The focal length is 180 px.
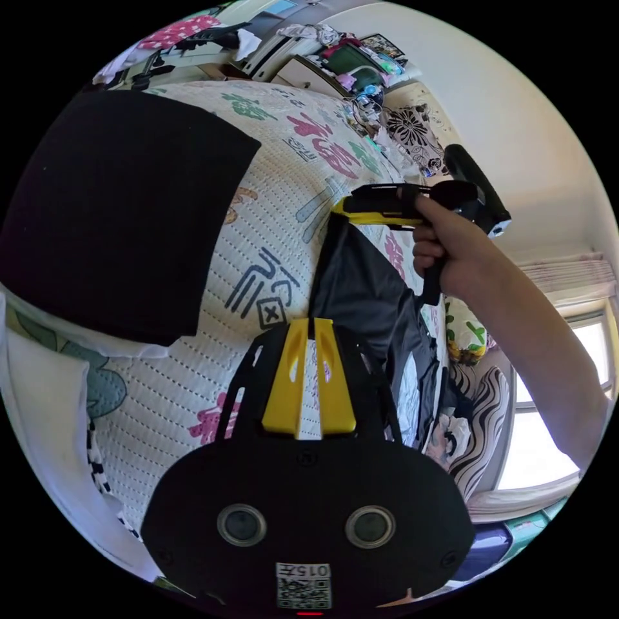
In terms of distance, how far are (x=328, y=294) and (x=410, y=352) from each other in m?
0.30

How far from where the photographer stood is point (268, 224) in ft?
0.57

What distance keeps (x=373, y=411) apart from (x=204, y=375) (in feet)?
0.40

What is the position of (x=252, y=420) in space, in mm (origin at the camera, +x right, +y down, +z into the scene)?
(-23, 40, 61)

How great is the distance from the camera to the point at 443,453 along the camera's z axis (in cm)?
55.2

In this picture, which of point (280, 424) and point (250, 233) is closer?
point (280, 424)

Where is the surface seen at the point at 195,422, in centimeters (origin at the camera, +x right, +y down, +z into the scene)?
(-9.1, 8.3, 11.0)

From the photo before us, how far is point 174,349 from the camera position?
0.357ft

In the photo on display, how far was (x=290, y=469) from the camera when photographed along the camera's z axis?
0.04m

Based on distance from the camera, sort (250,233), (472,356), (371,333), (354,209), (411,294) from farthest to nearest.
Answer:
(472,356), (411,294), (371,333), (354,209), (250,233)

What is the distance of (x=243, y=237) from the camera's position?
153mm

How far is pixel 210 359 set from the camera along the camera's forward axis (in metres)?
0.13

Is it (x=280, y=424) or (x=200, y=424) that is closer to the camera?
(x=280, y=424)

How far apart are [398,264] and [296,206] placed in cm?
33.1

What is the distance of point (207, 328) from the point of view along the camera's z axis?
127 millimetres

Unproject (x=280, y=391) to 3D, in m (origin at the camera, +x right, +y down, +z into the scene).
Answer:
(-0.013, 0.032, 0.073)

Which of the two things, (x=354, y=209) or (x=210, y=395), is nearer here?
(x=210, y=395)

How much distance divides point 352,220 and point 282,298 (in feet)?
0.53

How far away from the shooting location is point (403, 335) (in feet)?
1.19

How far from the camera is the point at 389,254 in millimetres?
383

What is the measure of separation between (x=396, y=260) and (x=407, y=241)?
20.1 centimetres

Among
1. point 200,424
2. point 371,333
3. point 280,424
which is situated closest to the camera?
point 280,424

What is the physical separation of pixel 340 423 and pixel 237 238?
16.2cm
